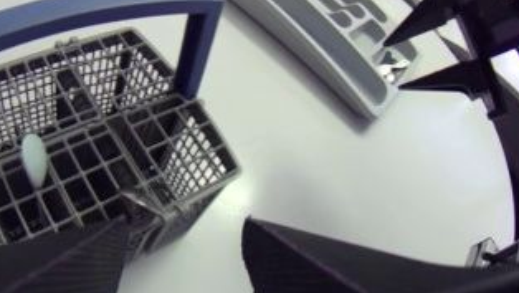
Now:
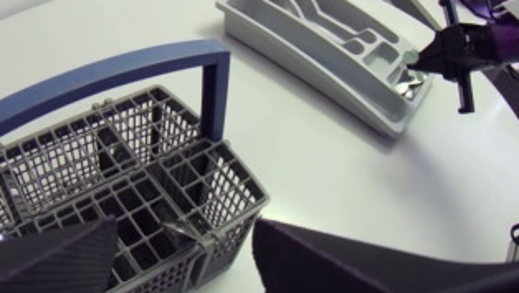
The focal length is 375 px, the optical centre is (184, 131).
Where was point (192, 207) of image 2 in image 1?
[155, 172]
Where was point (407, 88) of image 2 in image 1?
[389, 71]
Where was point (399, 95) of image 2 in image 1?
[381, 76]
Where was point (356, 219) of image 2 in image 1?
[322, 199]
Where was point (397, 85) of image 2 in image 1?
[380, 66]
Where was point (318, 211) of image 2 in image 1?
[284, 185]
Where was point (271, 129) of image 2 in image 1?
[245, 91]
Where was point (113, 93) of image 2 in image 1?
[81, 32]
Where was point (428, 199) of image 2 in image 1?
[397, 188]
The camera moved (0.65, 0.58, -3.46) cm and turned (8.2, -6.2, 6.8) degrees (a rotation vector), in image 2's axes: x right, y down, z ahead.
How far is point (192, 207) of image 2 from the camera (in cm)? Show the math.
Same point in image 1: (155, 172)
Lens distortion: small
With the camera's turn undone = (155, 172) rotated by (-8.2, 6.2, -6.8) degrees = (204, 228)
Shift in y = 228 - 207 = 21 px
Pixels from centre = 228 - 131 = 97 px
Depth = (focal length · move down - pixels from centre · move ahead) / shift = (375 · 0.58 - 97 · (-3.46)) / 21 = (217.5 - (-335.62)) / 21 = 553.12 / 21 = 26.3 cm
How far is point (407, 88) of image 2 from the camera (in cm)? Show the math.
Same point in image 1: (389, 71)
Lens distortion: too large to triangulate
Estimated depth ≈ 56.3 cm
